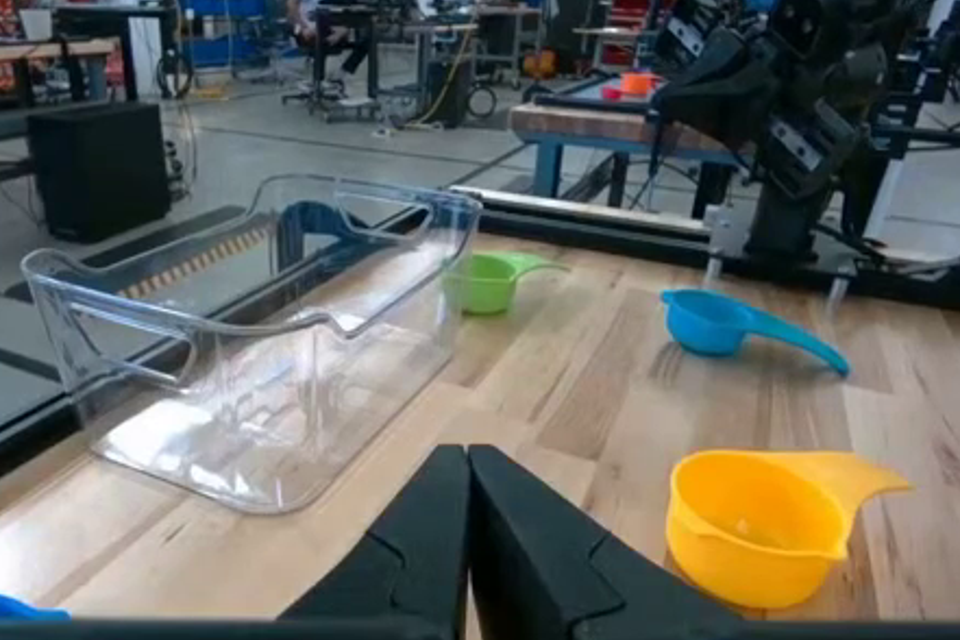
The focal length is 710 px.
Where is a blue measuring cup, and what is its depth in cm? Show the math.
Position in the image: (710, 321)
Edges: (667, 315), (835, 349)
Span in pixels = √((835 − 667)² + (349 − 315)²) = 171 px
Actual span ≈ 11.8 cm
Distance = focal length × actual span ÷ span in pixels = 710 × 11.8 ÷ 171 = 49.0 cm
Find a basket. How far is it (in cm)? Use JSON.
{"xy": [251, 342], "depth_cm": 31.1}
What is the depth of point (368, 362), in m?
0.49
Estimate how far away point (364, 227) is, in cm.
66.5
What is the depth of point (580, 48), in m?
4.12
